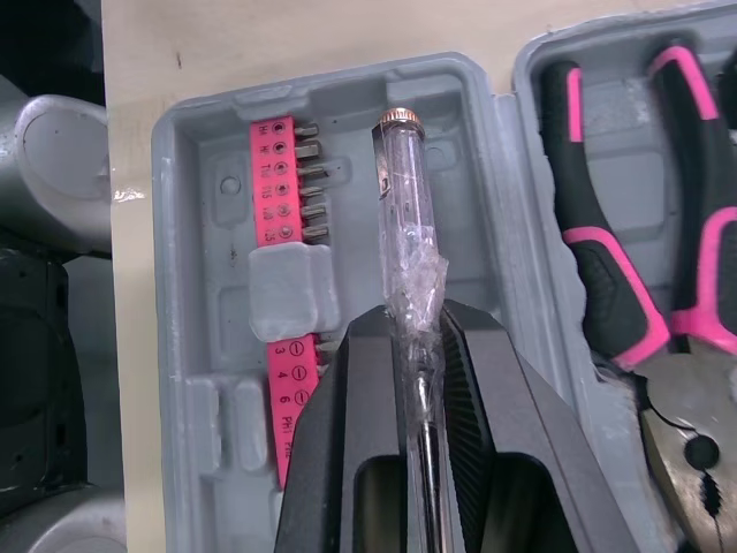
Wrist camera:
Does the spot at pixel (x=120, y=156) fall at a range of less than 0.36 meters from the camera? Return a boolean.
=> True
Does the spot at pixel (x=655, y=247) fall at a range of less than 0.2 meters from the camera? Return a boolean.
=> True
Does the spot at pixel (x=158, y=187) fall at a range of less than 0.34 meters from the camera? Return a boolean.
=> True
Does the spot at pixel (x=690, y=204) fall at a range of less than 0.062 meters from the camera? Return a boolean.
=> False
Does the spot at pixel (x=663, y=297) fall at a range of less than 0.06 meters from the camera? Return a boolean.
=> False
